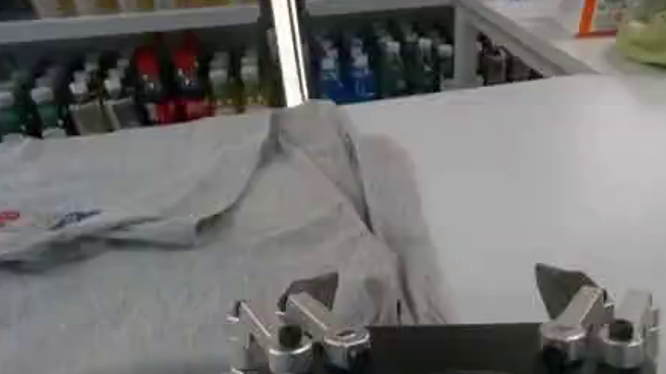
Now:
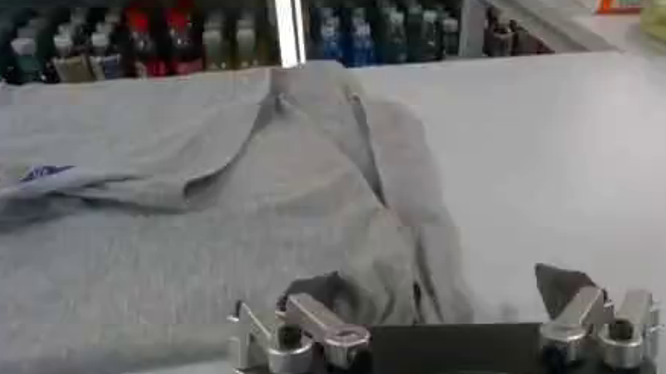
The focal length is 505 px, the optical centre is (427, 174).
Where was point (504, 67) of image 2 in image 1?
[490, 94]
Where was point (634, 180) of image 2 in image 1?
[601, 196]
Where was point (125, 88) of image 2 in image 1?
[140, 138]
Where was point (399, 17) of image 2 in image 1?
[395, 46]
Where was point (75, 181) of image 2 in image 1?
[102, 225]
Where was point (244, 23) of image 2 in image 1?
[247, 60]
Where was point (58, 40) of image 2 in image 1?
[74, 87]
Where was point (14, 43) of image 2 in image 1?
[33, 92]
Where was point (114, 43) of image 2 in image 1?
[126, 86]
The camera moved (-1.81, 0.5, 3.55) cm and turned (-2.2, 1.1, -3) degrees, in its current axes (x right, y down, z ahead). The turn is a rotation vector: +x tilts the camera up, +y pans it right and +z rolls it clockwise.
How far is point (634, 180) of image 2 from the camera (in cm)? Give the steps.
In image 1: (601, 196)
Lens distortion: small
Corrected for the turn = (601, 196) rotated by (2.2, -1.1, 3) degrees = (589, 185)
Shift in x = 589 - 634 = -45 px
Pixels from centre = 589 - 427 = 162 px
Depth = (focal length * move right - pixels from centre * move ahead) / shift = (505 * (-1.81) - 162 * 3.55) / (-45) = (-914.05 - 575.1) / (-45) = -1489.15 / (-45) = 33.1 cm
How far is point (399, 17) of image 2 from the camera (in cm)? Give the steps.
In image 1: (395, 46)
Lens distortion: small
Corrected for the turn = (395, 46) rotated by (2.2, -1.1, 3) degrees = (392, 23)
Shift in x = 392 - 399 = -7 px, too small to triangulate
Depth by eye ≈ 117.9 cm
